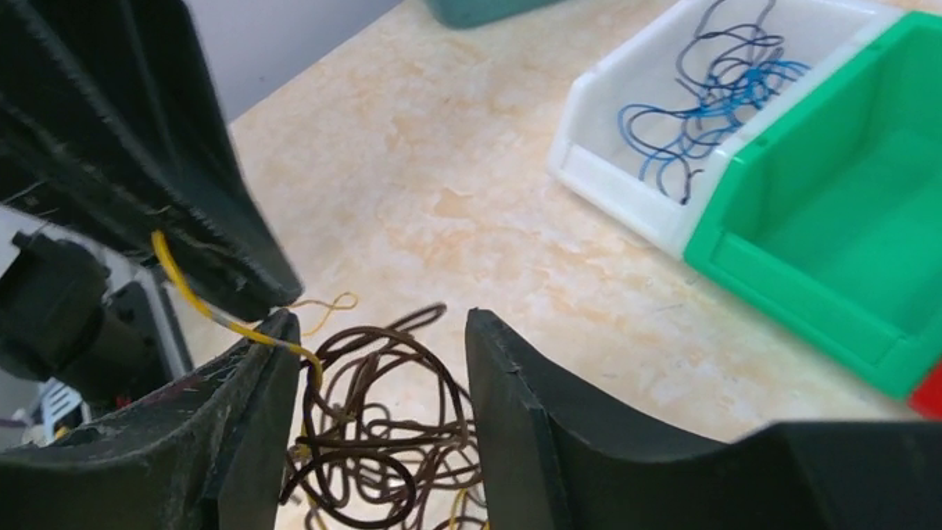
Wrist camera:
**Suppose the planner mirrors the frame horizontally. Which side, right or left, holds the shallow white plastic bin at pixel (x=827, y=24)?
A) right B) left**
B) left

**Is a left pan the correct fix for the green plastic bin at pixel (x=840, y=236) being off-centre?
A) no B) yes**
A) no

